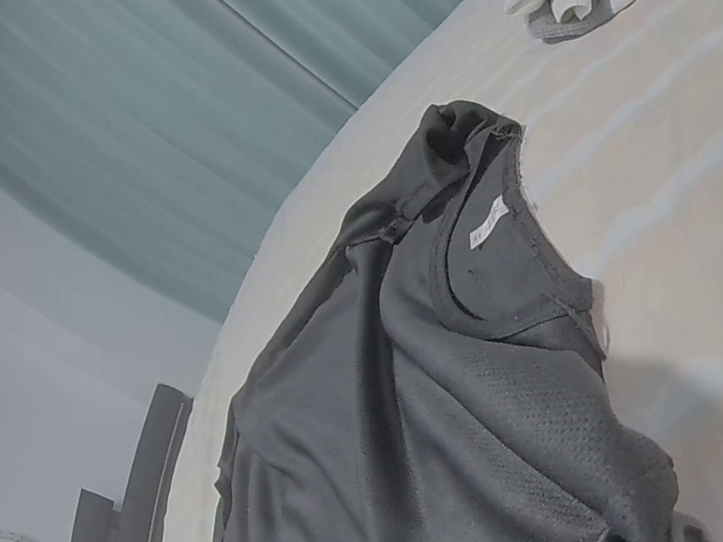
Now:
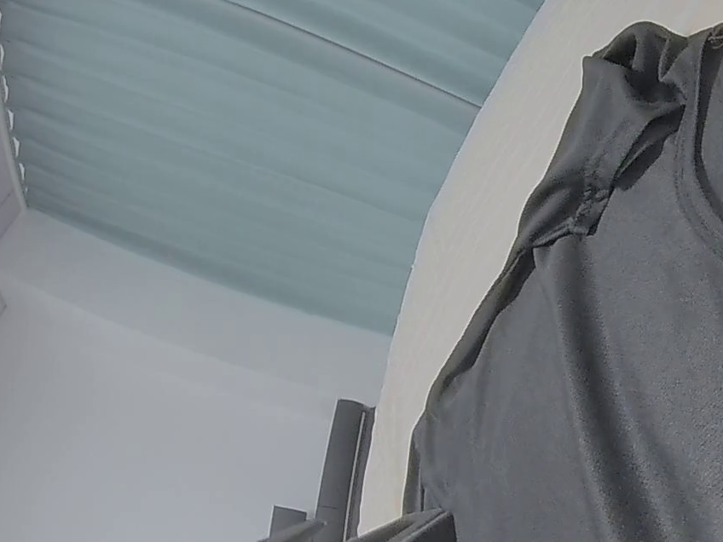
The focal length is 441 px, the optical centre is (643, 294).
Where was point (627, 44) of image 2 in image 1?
[449, 114]
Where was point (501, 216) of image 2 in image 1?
[336, 232]
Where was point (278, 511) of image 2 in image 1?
[85, 495]
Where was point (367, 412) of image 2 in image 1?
[186, 402]
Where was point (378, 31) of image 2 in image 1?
[281, 11]
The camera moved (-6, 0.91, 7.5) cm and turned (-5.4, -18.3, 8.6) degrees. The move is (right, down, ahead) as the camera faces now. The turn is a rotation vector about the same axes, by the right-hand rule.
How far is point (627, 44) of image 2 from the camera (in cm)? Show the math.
Same point in image 1: (449, 114)
Lens distortion: too large to triangulate
Depth by eye: about 25.0 cm
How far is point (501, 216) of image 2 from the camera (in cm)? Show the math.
Same point in image 1: (336, 232)
Lens distortion: too large to triangulate
Depth by eye: about 48.7 cm
